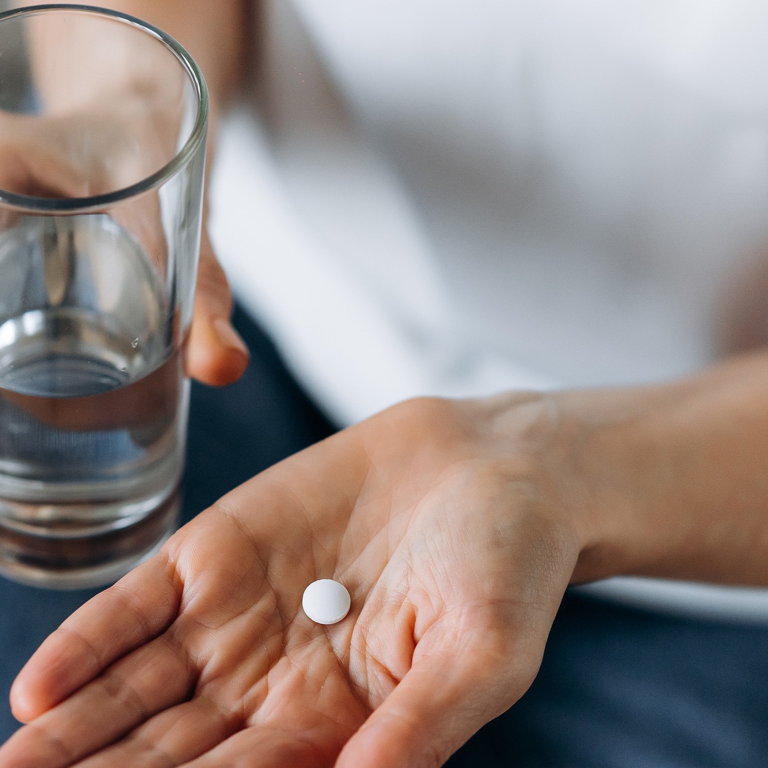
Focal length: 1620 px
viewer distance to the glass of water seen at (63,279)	39.5 cm
